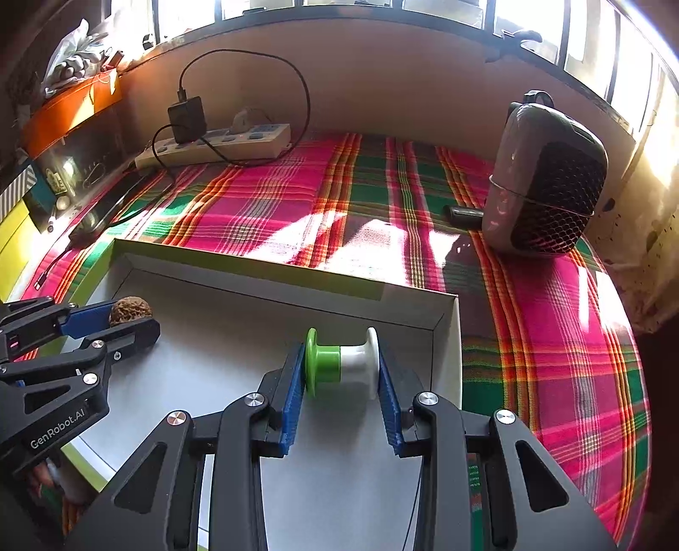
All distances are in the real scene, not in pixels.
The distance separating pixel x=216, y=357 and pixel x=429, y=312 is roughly 12.0 centimetres.
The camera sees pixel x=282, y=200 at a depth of 23.1 centimetres.
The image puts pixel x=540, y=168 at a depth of 12.5 centimetres.
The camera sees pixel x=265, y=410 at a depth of 7.2 centimetres.
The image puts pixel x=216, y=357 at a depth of 13.3 centimetres.
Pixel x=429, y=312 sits 13.2 centimetres from the camera.
